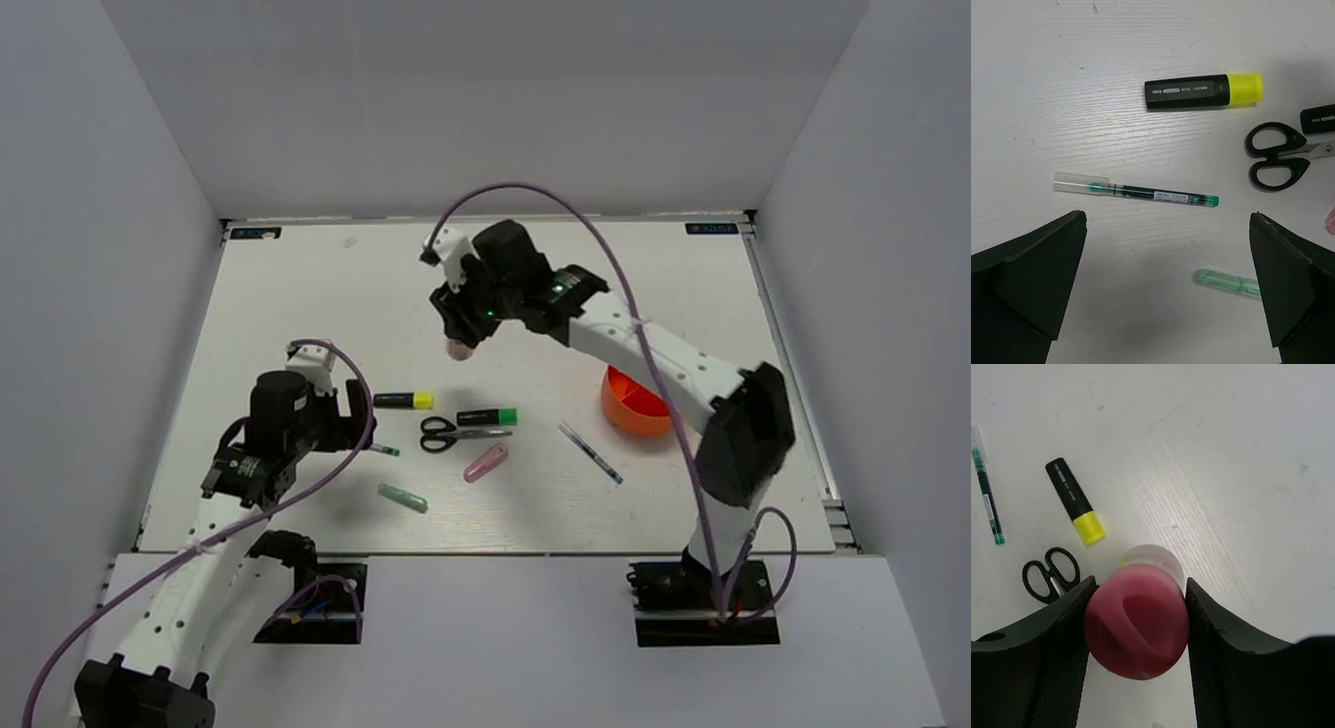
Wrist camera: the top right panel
Within 40mm, is the end effector aimed at the thin green pen at (1136, 190)? no
aim check on the yellow-capped marker at (1203, 90), tolerance 50mm yes
gripper pushed 42mm where it points... still short of the thin green pen at (1136, 190)? yes
Is the black-handled scissors at (1281, 156) less than 390mm from where the fingers end? yes
is the teal stick at (1226, 283) on the gripper's right side yes
By how much should the gripper move forward to bring its tips level with the yellow-capped marker at (1203, 90)? Measure in mm. Reply in plain English. The approach-axis offset between the TCP and the yellow-capped marker at (1203, 90) is 144mm.
